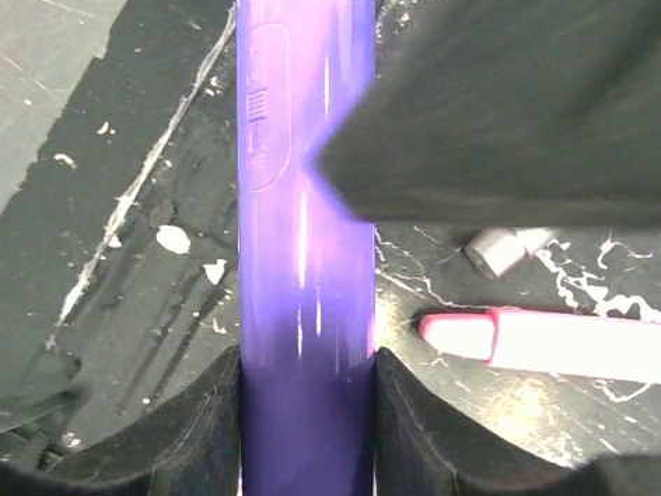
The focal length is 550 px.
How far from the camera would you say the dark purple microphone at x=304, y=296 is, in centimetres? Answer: The depth is 11.9 cm.
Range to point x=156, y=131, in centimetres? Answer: About 30.0 cm from the camera.
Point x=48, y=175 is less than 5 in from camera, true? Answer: No
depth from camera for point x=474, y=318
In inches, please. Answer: It's about 11.3 in away.
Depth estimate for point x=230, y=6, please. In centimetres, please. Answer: It's roughly 31.1 cm from the lens.
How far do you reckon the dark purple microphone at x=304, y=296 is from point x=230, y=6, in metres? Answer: About 0.245 m, straight-line.
